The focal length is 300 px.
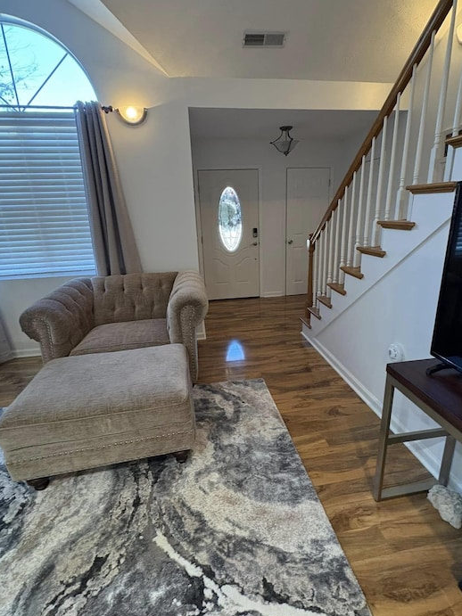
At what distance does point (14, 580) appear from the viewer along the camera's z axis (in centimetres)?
123

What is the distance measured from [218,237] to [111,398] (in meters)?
3.26

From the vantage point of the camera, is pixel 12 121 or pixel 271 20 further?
pixel 12 121

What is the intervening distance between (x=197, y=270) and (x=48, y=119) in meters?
1.87

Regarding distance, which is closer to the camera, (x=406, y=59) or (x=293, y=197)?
(x=406, y=59)

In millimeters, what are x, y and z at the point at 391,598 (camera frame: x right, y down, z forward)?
(569, 1024, 1096)

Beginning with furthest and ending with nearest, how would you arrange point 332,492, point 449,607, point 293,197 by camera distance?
point 293,197 → point 332,492 → point 449,607

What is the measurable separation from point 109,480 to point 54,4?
353cm

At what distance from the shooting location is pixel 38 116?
2634 millimetres

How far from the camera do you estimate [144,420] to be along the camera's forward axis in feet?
5.04

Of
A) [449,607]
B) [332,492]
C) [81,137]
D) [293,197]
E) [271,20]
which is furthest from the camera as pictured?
[293,197]

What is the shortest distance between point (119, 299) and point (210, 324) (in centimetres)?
125

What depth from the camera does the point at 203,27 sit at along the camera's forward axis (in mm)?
2238

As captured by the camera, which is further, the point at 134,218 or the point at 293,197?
the point at 293,197

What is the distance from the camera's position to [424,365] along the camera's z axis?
1.28 m

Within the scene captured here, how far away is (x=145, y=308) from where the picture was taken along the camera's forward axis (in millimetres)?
2790

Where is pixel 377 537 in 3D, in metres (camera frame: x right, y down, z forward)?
(0.62, 0.96, 1.29)

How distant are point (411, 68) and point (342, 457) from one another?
212cm

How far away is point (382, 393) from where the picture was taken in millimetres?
1993

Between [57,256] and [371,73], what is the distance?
11.5ft

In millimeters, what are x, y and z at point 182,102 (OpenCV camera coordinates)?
(-434, -1871, 2660)

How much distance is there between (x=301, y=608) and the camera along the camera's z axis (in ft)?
3.53

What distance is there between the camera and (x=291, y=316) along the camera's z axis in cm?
386
